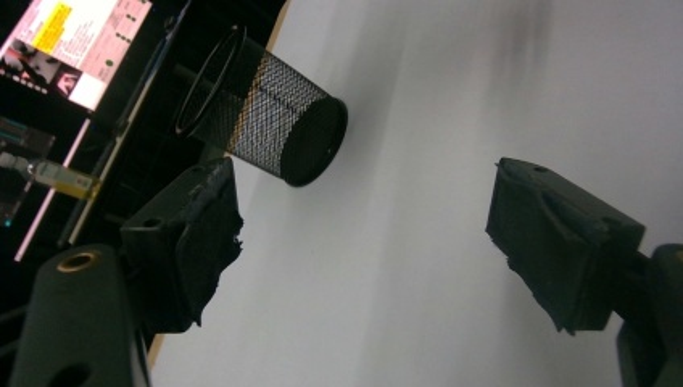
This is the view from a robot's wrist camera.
How far off is the surface at (640, 60) from whoever took this picture?
a. 7.8 centimetres
b. 13.0 centimetres
b
How far off is the surface at (121, 160) from whoever took this picture?
a. 225.0 centimetres
b. 107.3 centimetres
b
How far off is the surface at (363, 273) from whoever took this picture?
a. 37.2 centimetres
b. 19.5 centimetres
c. 10.3 centimetres
d. 70.9 centimetres
b
